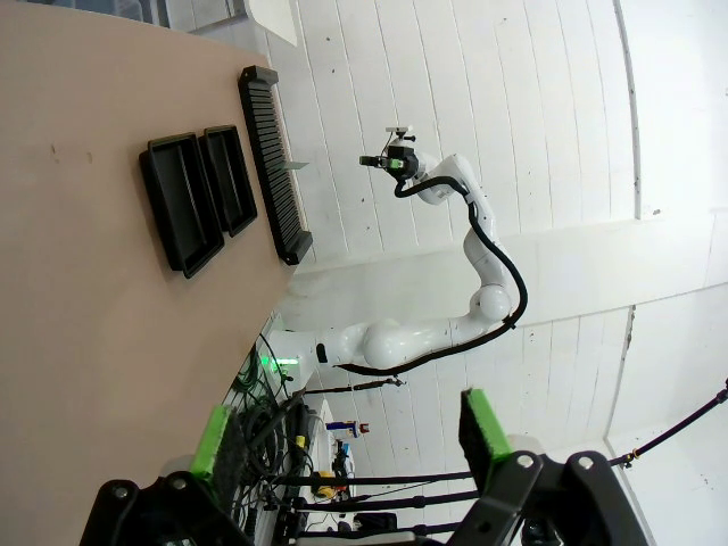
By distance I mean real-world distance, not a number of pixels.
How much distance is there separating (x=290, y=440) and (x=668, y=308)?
2433 mm

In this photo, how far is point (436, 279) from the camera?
7.163 ft

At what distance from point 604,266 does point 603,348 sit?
613mm

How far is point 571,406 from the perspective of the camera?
8.295 ft

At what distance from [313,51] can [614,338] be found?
2.459 m

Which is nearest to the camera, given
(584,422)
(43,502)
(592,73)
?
(43,502)

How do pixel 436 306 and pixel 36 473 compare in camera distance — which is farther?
pixel 436 306

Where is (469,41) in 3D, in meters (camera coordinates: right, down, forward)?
(0.530, -1.178, 1.763)

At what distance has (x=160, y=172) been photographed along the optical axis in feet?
1.678

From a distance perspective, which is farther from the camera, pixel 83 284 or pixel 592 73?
pixel 592 73

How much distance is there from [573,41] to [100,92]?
2.173 meters

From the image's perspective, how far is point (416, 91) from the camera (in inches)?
74.42

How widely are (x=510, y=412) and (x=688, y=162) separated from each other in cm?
200.0

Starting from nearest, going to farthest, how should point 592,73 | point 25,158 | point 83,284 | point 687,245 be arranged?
point 25,158
point 83,284
point 592,73
point 687,245

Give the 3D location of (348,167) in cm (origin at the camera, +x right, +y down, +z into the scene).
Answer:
(-7.2, -57.1, 207.1)

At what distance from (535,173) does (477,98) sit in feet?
1.624

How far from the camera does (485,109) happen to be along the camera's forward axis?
6.199 ft

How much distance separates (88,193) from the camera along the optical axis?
0.366m

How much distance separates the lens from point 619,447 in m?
2.535

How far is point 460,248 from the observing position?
2139mm

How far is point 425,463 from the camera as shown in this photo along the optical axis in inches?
111.27

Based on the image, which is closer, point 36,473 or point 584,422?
point 36,473

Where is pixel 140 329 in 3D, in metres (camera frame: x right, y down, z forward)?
(-0.265, 0.061, 0.439)
